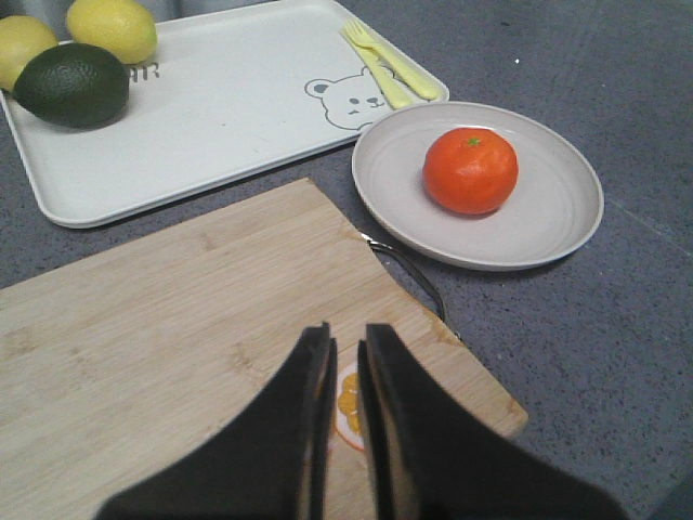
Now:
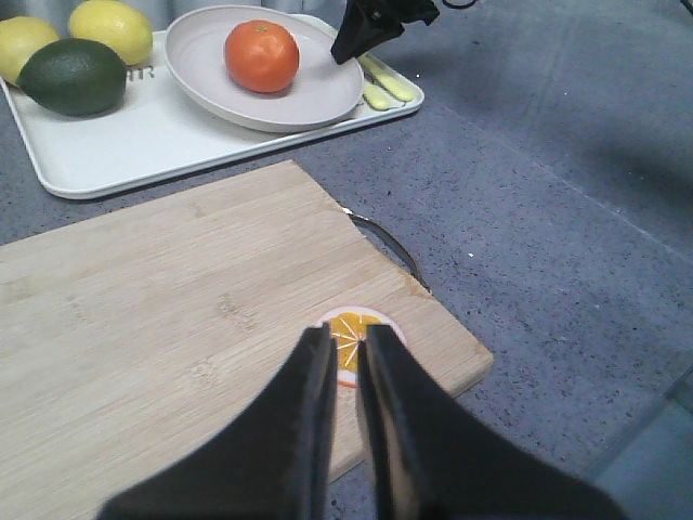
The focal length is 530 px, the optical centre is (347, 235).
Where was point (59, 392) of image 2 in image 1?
[65, 466]
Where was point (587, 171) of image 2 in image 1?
[626, 180]
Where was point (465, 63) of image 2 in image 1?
[492, 50]
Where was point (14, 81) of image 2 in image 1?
[10, 91]
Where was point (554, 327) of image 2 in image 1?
[593, 373]
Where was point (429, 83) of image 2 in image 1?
[454, 76]
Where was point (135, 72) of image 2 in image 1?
[140, 71]
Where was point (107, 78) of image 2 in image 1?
[108, 88]
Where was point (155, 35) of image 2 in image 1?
[159, 26]
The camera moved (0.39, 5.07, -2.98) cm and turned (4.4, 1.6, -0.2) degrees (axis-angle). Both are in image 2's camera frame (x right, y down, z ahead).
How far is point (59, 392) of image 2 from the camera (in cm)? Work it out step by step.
In image 1: (65, 466)
Lens distortion: small
With the camera's turn undone = (65, 466) rotated by (-4.4, -1.6, 0.2) degrees = (34, 519)
Parallax in y = 519 - 392 = 127 px
Pixels from centre = 519 - 235 = 284 px
Depth = (focal length × move down - pixels from centre × move ahead) / parallax = (530 × 5.07 - 284 × (-2.98)) / 127 = (2687.1 - (-846.32)) / 127 = 3533.42 / 127 = 27.8 cm
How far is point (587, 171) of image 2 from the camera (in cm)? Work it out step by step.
In image 1: (626, 180)
Lens distortion: small
With the camera's turn undone = (626, 180) rotated by (-4.4, -1.6, 0.2) degrees = (606, 222)
Parallax in y = 222 - 171 = 51 px
Pixels from centre = 222 - 235 = -13 px
Depth = (focal length × move down - pixels from centre × move ahead) / parallax = (530 × 5.07 - (-13) × (-2.98)) / 51 = (2687.1 - 38.74) / 51 = 2648.36 / 51 = 51.9 cm
